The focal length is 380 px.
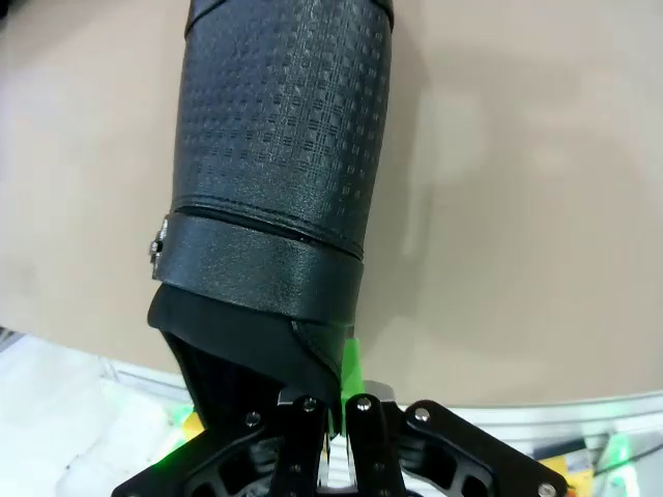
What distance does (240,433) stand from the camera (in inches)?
3.64

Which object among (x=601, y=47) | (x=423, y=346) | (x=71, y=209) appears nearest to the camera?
(x=601, y=47)

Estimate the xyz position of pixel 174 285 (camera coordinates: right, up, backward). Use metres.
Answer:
(-0.044, -0.008, -0.100)

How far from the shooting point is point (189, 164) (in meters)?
0.10

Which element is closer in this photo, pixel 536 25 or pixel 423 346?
pixel 536 25

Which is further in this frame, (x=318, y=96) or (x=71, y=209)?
(x=71, y=209)

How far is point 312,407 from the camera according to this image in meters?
0.10

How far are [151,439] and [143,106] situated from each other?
0.49 metres

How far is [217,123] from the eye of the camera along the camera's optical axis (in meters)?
0.10

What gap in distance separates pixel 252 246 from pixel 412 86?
0.393 feet

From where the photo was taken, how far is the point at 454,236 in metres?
0.19

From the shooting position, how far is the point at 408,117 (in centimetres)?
17.0

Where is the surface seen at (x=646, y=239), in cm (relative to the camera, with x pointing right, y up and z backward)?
(17.1, 0.9, -15.2)

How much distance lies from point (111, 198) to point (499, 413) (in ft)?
1.46

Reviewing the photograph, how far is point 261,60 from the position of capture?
95mm

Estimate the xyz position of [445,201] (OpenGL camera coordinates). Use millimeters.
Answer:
(57, 28, -181)

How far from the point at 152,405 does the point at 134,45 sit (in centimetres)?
53.7

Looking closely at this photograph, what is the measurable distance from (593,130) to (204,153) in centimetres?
17.2

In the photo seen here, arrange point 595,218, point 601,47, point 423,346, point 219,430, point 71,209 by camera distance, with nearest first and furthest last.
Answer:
point 219,430 < point 601,47 < point 595,218 < point 423,346 < point 71,209

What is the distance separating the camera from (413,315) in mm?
210

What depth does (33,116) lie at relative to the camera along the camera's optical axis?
241 mm

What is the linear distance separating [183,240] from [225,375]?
5.1cm

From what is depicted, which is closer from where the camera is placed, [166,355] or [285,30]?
[285,30]
